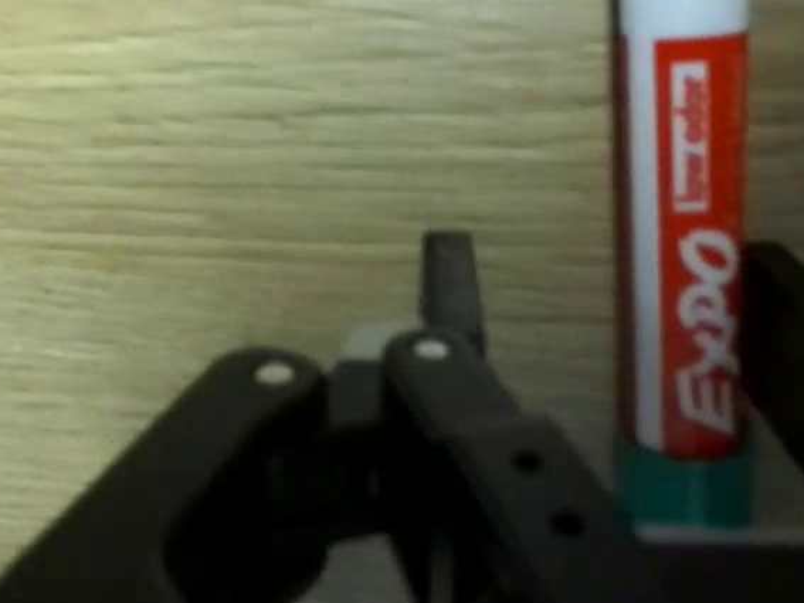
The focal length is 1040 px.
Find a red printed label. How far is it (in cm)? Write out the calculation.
Pixel: (698, 64)
Endpoints: (699, 40), (699, 458)
Size in pixels = 458 − 40 = 418 px
Actual size ≈ 6.8 cm
Distance = focal length × actual size ÷ size in pixels = 1040 × 6.8 ÷ 418 = 16.9 cm
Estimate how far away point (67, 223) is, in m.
0.181
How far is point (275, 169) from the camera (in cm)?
17.5
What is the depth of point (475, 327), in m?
0.136
